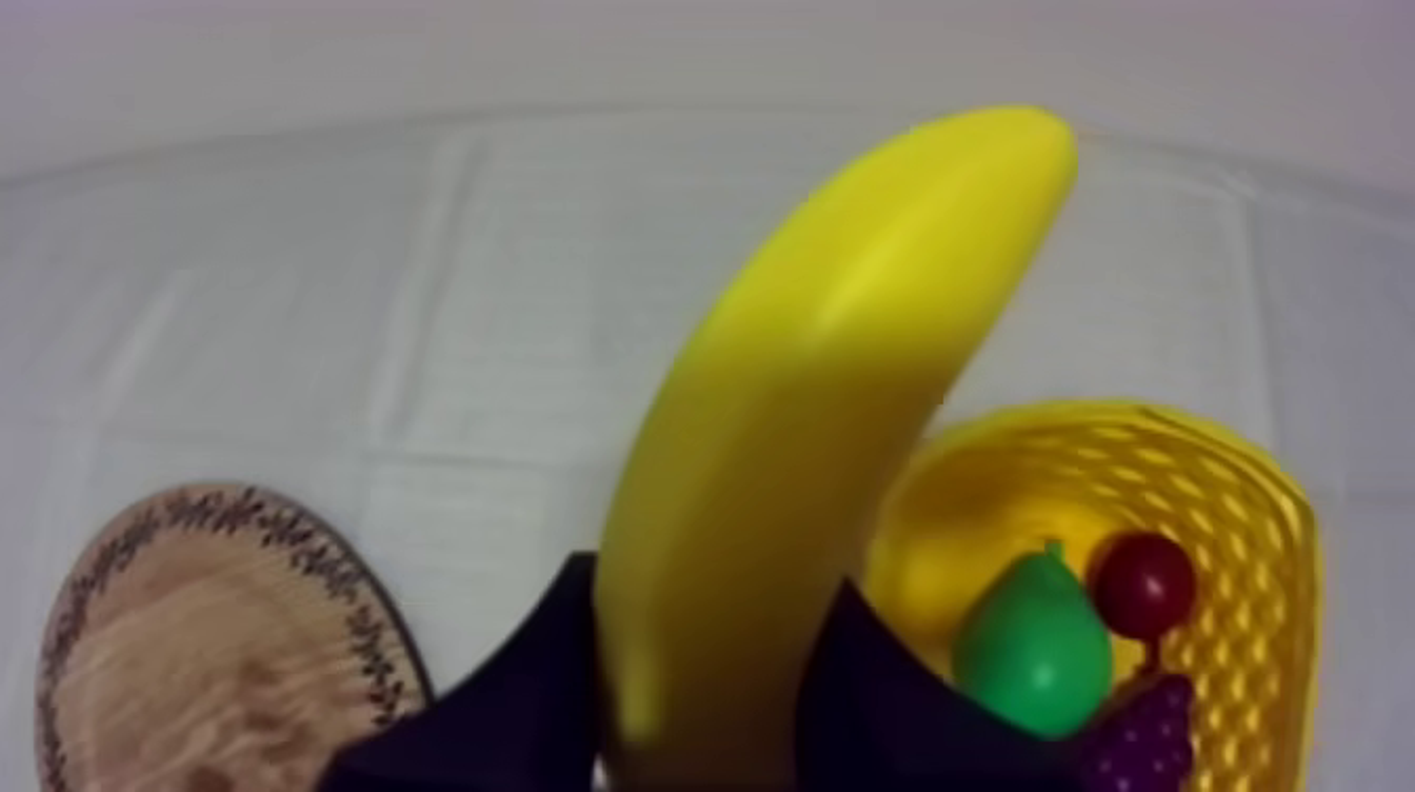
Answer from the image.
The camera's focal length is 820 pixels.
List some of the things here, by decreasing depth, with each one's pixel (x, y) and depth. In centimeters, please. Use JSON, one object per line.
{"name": "round wooden plate", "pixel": [209, 637], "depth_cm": 35.8}
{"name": "yellow plastic basket", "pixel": [988, 491], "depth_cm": 33.5}
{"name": "red toy cherry", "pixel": [1144, 584], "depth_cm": 30.1}
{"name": "green toy pear", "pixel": [1034, 649], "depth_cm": 28.6}

